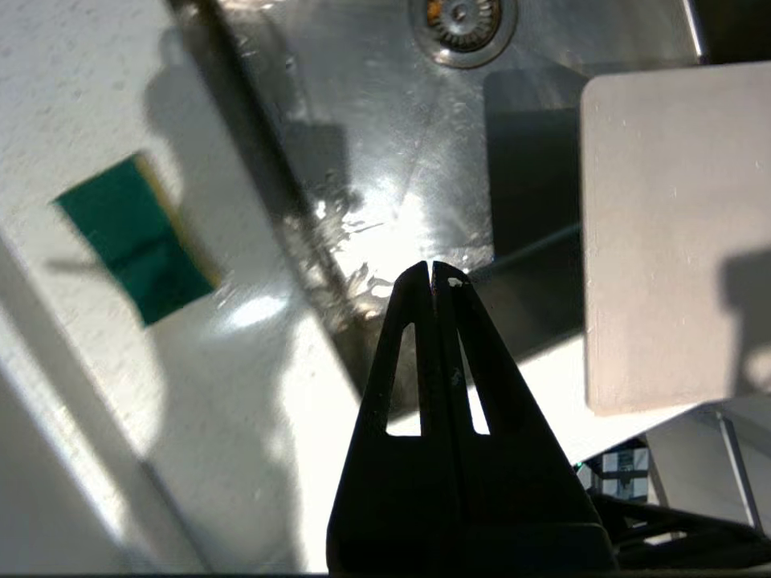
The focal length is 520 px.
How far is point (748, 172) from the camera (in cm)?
38.3
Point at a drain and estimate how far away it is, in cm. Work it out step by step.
Position in the image: (462, 26)
Edges: (414, 34), (511, 34)
Span in the image = 511 - 414 = 97 px
True span ~ 10.6 cm
Distance from the camera = focal length * true span / span in the image = 520 * 10.6 / 97 = 56.8 cm
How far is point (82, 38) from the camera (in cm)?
31.3
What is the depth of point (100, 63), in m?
0.317
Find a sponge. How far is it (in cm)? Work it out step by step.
Position in the image: (116, 205)
Edges: (97, 174), (179, 308)
Span in the image = sqrt((179 - 97)**2 + (308 - 174)**2) = 157 px
True span ~ 9.3 cm
Distance from the camera = focal length * true span / span in the image = 520 * 9.3 / 157 = 30.8 cm
